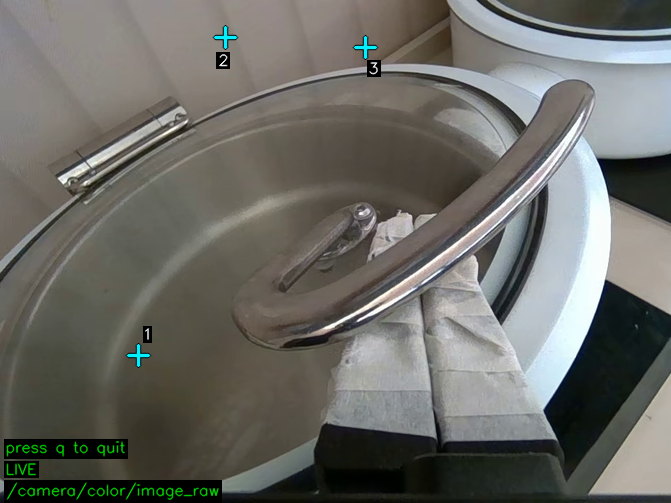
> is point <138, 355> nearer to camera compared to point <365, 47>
yes
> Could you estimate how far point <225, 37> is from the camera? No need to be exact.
It's 453 mm away.
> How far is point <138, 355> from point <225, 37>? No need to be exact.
About 309 mm.
